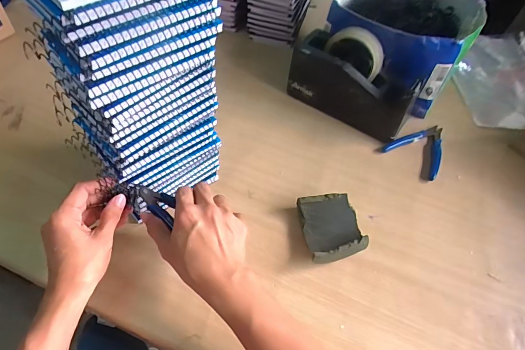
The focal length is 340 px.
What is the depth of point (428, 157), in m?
0.559
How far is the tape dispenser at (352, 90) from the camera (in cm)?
56.6
